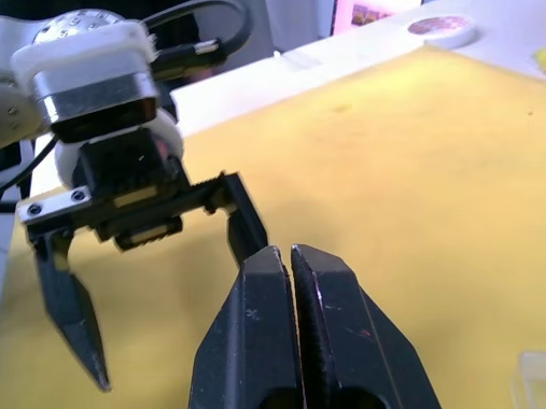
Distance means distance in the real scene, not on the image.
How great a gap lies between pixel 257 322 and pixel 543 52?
506 mm

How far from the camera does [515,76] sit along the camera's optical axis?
1.427 ft

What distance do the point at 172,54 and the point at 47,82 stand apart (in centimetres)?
5.8

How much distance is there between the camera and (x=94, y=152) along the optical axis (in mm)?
174

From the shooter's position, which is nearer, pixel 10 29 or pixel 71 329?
pixel 71 329

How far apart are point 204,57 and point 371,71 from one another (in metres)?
0.38

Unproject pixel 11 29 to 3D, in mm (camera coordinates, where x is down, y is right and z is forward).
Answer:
(-92, -138, 216)

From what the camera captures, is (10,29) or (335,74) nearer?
(10,29)

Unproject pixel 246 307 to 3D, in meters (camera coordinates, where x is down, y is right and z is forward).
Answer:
(0.017, -0.004, 0.068)

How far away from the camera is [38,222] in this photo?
0.18 meters

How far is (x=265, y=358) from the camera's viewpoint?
2.35 inches

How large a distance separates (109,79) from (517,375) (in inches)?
8.38

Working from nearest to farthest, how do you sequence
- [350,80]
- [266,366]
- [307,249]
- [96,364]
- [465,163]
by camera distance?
[266,366] → [307,249] → [96,364] → [465,163] → [350,80]

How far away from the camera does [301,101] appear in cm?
49.2

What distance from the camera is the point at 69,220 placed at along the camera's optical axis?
18.5 cm

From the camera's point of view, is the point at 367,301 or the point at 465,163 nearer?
the point at 367,301

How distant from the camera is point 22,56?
0.14 m

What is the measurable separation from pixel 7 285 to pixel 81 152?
0.21 m

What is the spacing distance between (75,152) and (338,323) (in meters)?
0.15

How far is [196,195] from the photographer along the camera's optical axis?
0.683ft

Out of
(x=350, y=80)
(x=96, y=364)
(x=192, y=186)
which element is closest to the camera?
(x=96, y=364)

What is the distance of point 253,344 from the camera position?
0.06 metres

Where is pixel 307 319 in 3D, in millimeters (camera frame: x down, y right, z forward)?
(20, 6, 73)
